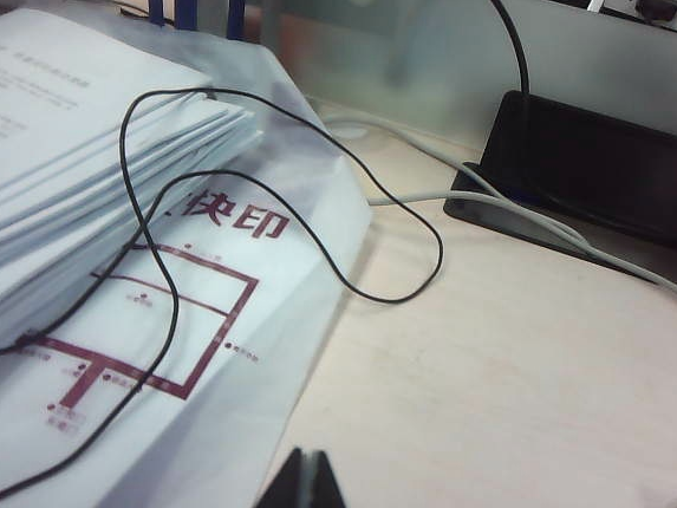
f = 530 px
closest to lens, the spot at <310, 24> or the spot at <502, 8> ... The spot at <502, 8>
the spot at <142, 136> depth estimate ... 35.7 cm
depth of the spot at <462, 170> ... 55.4 cm
